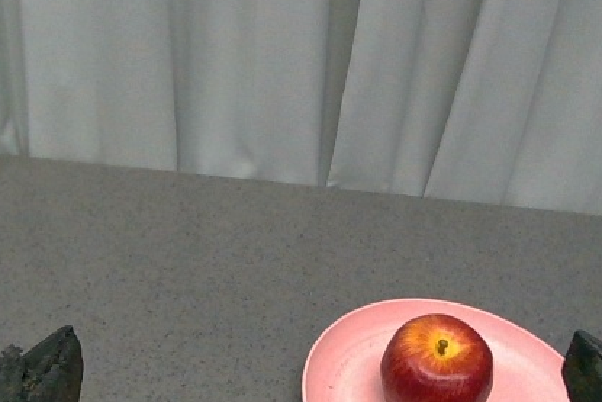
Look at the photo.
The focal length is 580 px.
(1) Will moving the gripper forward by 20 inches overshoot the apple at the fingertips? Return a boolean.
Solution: True
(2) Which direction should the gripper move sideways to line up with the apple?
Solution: Right.
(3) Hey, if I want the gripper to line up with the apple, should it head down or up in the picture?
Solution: Down.
